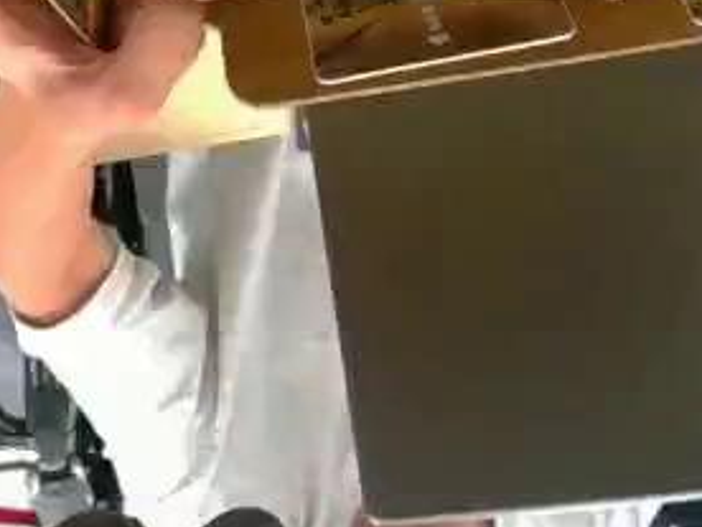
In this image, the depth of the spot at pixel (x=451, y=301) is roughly 380 mm.
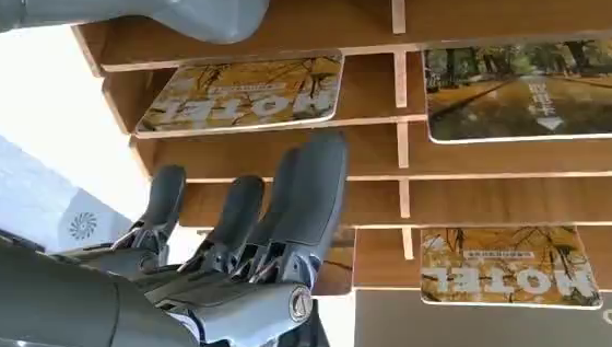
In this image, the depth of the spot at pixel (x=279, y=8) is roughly 155 mm.
